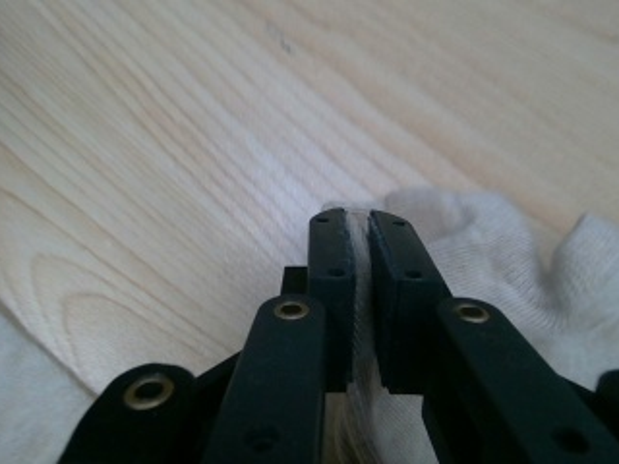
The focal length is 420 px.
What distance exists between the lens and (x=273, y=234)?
0.12 m

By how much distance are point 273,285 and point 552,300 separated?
0.07 meters

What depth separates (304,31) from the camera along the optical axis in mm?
161

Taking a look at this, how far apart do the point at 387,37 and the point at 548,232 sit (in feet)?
0.31

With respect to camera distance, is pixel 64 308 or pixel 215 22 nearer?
pixel 64 308

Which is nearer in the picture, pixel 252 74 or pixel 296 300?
pixel 296 300

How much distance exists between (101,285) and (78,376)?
0.074 feet

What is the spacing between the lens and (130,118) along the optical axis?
0.14 metres

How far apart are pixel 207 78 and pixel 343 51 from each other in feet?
0.17

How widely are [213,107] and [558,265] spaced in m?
0.11

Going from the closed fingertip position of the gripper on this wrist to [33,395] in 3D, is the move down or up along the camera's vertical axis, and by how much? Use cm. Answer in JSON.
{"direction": "down", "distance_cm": 3.1}

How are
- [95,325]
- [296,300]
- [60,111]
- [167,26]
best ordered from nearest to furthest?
[296,300] < [95,325] < [60,111] < [167,26]

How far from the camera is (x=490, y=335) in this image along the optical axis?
6.3 centimetres

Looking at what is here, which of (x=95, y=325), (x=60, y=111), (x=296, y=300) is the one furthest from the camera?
(x=60, y=111)

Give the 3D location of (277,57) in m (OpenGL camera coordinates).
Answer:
(-0.012, 0.064, -0.154)

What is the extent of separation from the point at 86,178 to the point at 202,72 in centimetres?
5.4

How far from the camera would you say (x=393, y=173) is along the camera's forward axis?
0.440 feet

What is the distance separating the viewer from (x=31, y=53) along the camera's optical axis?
0.14 metres

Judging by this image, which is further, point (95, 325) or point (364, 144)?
point (364, 144)

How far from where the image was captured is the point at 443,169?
0.14m

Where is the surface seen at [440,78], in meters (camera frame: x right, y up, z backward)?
(0.049, 0.058, -0.156)

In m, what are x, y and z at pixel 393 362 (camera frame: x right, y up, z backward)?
(0.015, -0.023, -0.075)

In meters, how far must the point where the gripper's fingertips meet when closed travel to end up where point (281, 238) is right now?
0.02

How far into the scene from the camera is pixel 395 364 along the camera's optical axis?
0.07 meters

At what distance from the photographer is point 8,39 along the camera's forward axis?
147 mm

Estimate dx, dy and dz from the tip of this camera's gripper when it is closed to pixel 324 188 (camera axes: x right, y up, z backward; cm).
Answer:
(-0.8, 2.0, -1.7)

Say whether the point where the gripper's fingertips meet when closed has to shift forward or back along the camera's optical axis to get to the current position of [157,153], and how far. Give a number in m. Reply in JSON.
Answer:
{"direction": "forward", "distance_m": 0.018}
